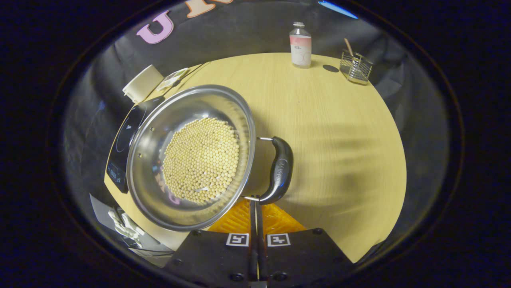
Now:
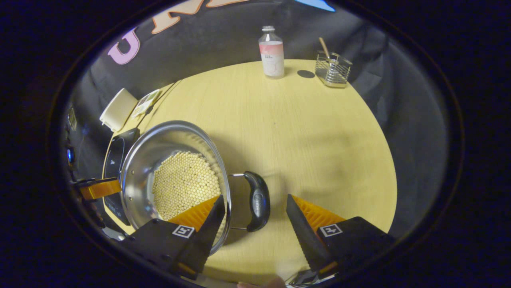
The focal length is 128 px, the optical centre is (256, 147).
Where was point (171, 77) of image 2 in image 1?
[200, 58]
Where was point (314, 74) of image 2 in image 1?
[338, 70]
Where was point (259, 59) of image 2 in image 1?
[288, 49]
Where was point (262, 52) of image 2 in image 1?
[292, 43]
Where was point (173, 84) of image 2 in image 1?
[202, 64]
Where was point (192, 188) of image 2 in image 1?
[210, 153]
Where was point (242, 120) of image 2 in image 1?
[269, 97]
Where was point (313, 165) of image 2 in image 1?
[331, 143]
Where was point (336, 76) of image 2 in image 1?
[358, 73]
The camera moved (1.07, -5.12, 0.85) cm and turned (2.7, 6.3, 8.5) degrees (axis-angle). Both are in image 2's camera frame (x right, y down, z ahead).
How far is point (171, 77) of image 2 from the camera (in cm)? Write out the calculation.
Match in image 1: (200, 58)
Lens distortion: too large to triangulate
Depth by eye ≈ 41.4 cm
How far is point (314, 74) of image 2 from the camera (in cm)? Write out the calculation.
Match in image 1: (338, 70)
Lens distortion: too large to triangulate
Depth by eye ≈ 32.5 cm
